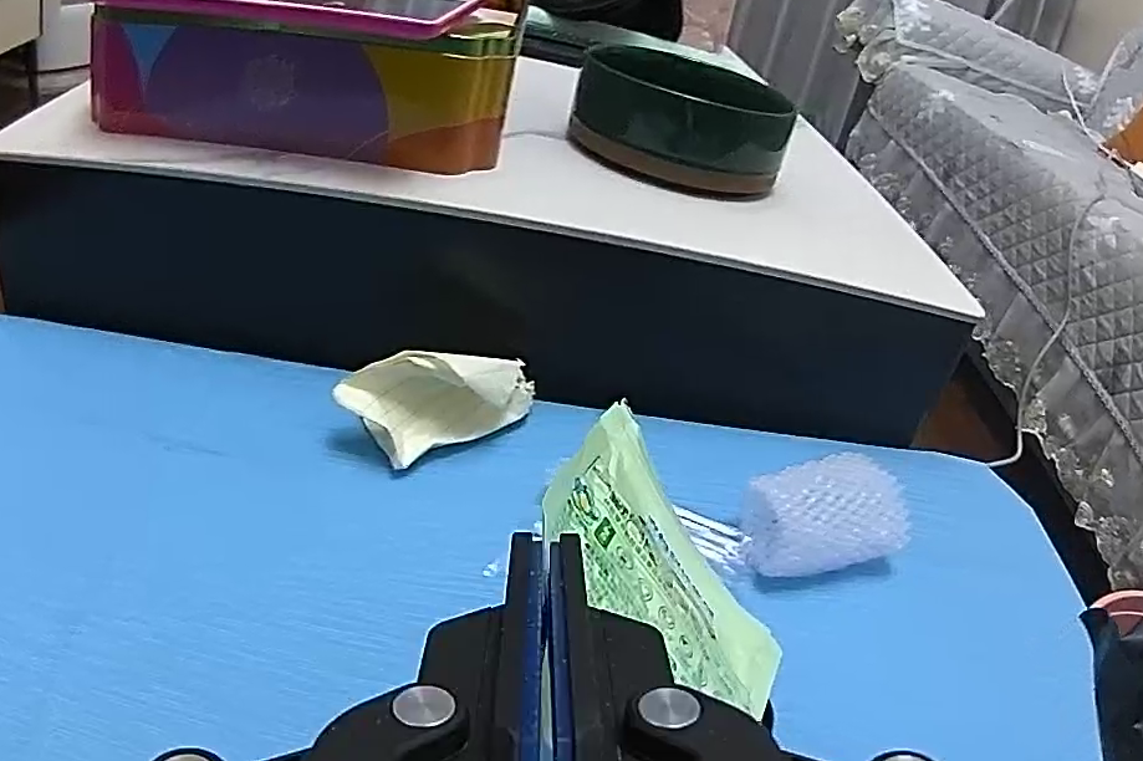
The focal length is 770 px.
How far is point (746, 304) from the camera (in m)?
0.394
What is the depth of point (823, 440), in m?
0.439
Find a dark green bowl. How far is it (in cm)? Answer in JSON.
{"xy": [668, 117], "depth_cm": 42.0}
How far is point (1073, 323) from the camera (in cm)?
89.1
